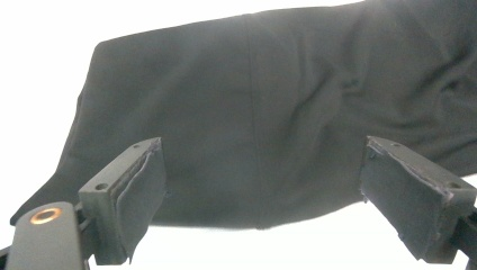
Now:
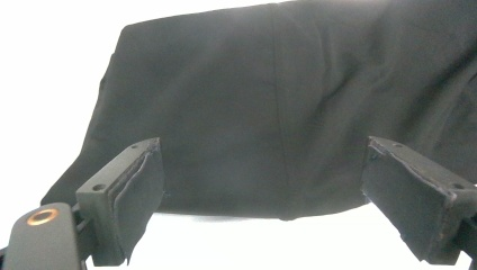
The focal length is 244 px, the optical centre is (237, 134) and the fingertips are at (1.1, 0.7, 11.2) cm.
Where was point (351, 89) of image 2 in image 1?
[325, 96]
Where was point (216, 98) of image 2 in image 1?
[194, 107]
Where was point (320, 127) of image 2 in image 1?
[295, 134]
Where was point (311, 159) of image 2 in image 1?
[286, 165]
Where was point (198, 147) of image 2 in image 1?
[179, 156]
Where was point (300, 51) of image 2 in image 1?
[276, 59]
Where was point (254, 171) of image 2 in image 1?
[232, 179]
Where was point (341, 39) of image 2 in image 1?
[315, 47]
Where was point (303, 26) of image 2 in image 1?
[278, 35]
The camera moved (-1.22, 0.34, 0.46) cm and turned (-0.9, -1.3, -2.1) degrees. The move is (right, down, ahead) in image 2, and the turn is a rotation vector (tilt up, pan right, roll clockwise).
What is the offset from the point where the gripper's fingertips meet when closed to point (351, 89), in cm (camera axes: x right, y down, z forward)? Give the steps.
In image 1: (325, 96)
Lens distortion: small
With the camera's turn undone = (325, 96) rotated by (0.9, 1.3, 2.1) degrees = (333, 95)
Parallax in x = 333 - 351 = -18 px
Pixels from centre = 333 - 237 = 96 px
Depth = (focal length × move right - pixels from centre × move ahead) / parallax = (244 × (-1.22) - 96 × 0.46) / (-18) = (-297.68 - 44.16) / (-18) = -341.84 / (-18) = 19.0 cm
Right of the camera = (x - centre x) × depth / focal length = (351 - 237) × 19.0 / 244 = 8.9 cm
Down from the camera = (y - centre y) × depth / focal length = (89 - 134) × 19.0 / 244 = -3.5 cm
Offset = (right, down, depth) - fingertips = (8.9, -3.5, 19.0) - (1.1, 0.7, 11.2) = (7.8, -4.2, 7.8) cm
Between the fingers? no
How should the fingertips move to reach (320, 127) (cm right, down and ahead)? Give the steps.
In image 1: (295, 134)
Lens distortion: small
With the camera's turn undone = (295, 134) rotated by (0.9, 1.3, 2.1) degrees = (301, 132)
Parallax in x = 301 - 320 = -19 px
Pixels from centre = 301 - 237 = 64 px
Depth = (focal length × move right - pixels from centre × move ahead) / parallax = (244 × (-1.22) - 64 × 0.46) / (-19) = (-297.68 - 29.44) / (-19) = -327.12 / (-19) = 17.2 cm
Right of the camera = (x - centre x) × depth / focal length = (320 - 237) × 17.2 / 244 = 5.9 cm
Down from the camera = (y - centre y) × depth / focal length = (127 - 134) × 17.2 / 244 = -0.5 cm
Offset = (right, down, depth) - fingertips = (5.9, -0.5, 17.2) - (1.1, 0.7, 11.2) = (4.8, -1.2, 6.0) cm
Between the fingers? no
